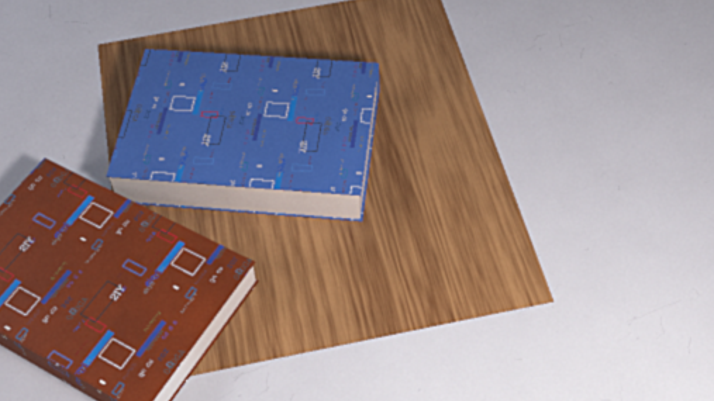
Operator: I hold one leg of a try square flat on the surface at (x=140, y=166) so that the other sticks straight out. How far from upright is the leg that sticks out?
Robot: 0°
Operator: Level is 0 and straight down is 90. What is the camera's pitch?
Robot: 54°
